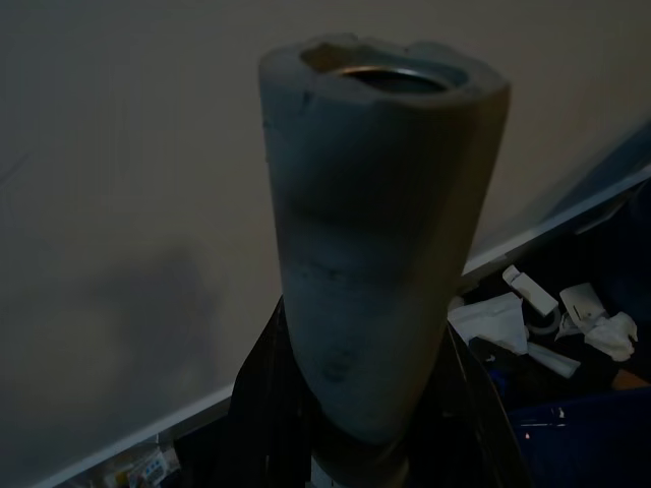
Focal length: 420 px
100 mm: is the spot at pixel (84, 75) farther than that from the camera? Yep
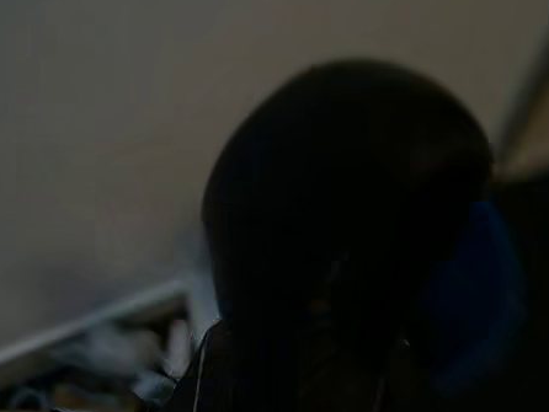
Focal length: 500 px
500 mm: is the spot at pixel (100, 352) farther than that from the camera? Yep
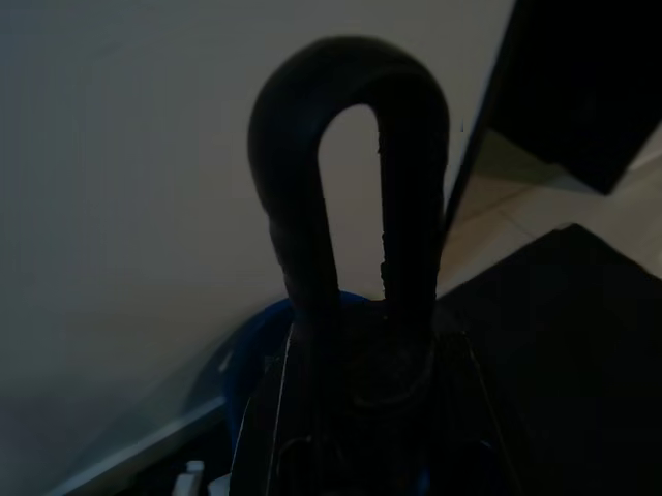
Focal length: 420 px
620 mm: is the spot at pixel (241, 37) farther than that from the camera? Nope
